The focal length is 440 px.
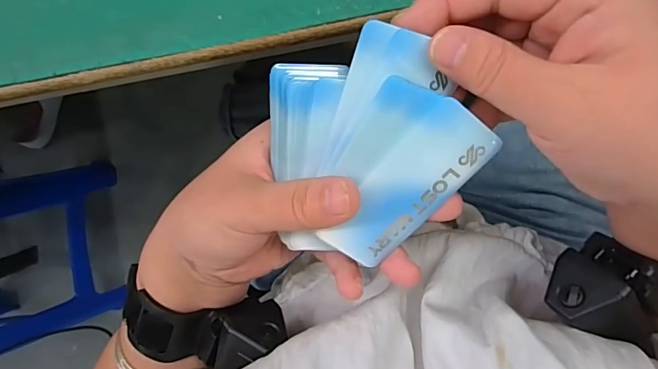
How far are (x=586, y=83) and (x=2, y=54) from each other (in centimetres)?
26.9

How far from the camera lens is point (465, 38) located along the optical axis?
16.5 centimetres

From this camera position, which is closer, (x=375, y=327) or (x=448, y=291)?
(x=375, y=327)

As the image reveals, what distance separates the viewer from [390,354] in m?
0.20

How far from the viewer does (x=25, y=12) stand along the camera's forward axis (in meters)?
0.22

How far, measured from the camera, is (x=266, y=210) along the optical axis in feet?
0.63

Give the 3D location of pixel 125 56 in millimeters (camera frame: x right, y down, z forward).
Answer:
(-102, -64, 221)

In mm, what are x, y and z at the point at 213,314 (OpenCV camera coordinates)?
(-66, 74, 251)

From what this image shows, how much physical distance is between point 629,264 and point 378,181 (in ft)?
0.41

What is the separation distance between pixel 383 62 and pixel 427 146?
0.04 metres

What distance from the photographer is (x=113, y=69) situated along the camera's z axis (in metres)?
0.22

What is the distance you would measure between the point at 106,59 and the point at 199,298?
0.441 feet

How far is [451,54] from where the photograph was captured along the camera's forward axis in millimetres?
167

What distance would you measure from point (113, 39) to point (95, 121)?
36.75 inches

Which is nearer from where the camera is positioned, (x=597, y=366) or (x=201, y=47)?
(x=597, y=366)

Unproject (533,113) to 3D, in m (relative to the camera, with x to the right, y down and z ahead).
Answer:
(0.072, -0.025, 0.156)

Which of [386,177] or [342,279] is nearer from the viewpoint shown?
[386,177]

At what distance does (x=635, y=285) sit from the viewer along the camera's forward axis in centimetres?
20.1

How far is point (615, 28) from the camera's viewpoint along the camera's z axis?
0.469 feet

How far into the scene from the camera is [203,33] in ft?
0.70

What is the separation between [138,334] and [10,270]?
23.74 inches
